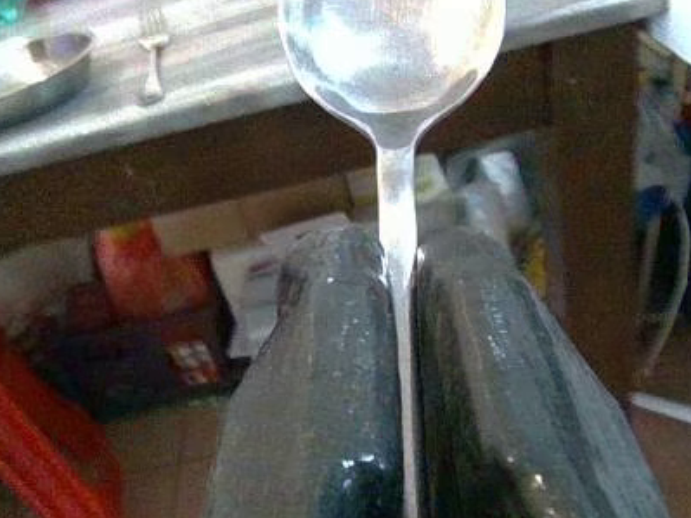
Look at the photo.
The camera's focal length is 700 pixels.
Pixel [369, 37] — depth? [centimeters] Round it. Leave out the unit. 11
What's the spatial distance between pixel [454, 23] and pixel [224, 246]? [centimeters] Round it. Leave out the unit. 98
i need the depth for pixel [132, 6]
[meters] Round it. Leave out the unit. 0.73
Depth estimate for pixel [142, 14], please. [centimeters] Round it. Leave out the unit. 69
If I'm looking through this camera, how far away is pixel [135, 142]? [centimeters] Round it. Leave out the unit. 47
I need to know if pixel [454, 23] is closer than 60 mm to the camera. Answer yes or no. No.
